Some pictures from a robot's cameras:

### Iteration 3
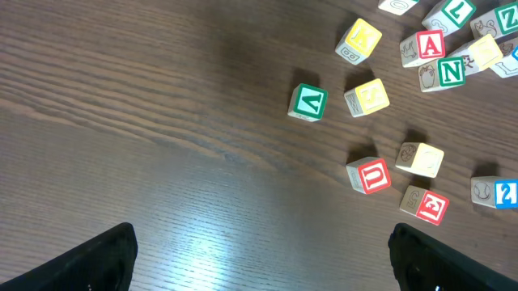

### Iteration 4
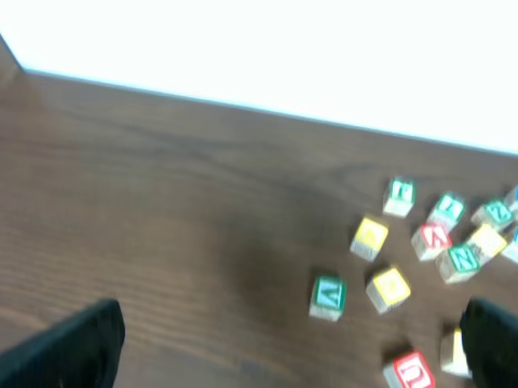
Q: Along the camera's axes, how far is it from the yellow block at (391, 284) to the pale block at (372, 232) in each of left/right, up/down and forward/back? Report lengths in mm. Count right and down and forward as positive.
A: [-12, -51, +33]
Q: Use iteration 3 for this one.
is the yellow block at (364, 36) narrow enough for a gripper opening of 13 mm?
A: No
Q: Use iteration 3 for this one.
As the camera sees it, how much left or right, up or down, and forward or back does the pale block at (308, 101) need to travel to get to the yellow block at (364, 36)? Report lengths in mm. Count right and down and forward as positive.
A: [+58, -67, +3]
